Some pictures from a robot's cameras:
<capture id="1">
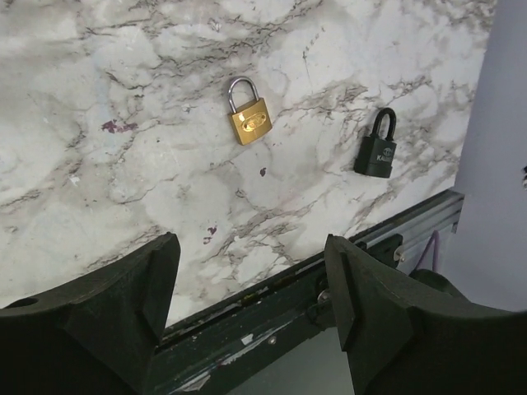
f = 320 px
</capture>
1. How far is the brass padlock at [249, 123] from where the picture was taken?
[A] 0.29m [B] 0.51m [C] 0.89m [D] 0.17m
[A] 0.29m
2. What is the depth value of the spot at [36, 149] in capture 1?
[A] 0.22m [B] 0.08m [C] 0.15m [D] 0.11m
[A] 0.22m
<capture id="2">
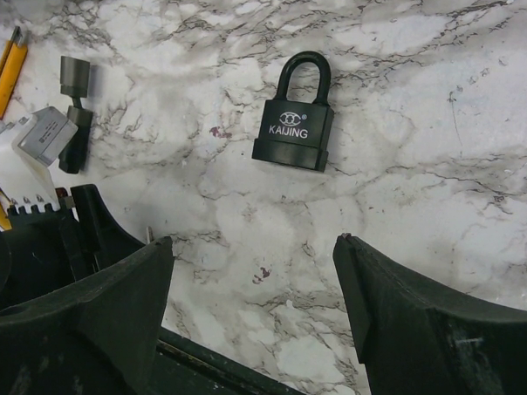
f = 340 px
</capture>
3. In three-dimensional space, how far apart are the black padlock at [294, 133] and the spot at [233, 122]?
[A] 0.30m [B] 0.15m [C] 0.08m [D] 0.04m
[C] 0.08m
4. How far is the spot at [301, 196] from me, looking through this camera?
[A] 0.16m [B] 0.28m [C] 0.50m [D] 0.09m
[B] 0.28m
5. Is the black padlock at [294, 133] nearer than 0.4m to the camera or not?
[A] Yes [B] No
[A] Yes
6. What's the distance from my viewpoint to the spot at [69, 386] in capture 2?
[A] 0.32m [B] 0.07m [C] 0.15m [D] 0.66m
[B] 0.07m
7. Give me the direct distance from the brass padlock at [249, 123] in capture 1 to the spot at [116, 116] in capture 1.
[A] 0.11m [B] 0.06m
[A] 0.11m
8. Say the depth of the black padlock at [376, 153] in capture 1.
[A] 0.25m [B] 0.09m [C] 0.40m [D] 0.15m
[C] 0.40m
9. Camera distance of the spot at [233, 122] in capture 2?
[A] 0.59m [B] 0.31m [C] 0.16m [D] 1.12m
[B] 0.31m
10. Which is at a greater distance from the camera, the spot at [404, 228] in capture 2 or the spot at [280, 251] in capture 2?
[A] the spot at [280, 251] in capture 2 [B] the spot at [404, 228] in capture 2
[A] the spot at [280, 251] in capture 2
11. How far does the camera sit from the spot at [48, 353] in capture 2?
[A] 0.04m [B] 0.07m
[B] 0.07m
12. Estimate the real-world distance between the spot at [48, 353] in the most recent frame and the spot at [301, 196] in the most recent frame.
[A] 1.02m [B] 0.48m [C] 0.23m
[C] 0.23m
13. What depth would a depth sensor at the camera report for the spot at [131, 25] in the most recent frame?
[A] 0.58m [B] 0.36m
[B] 0.36m
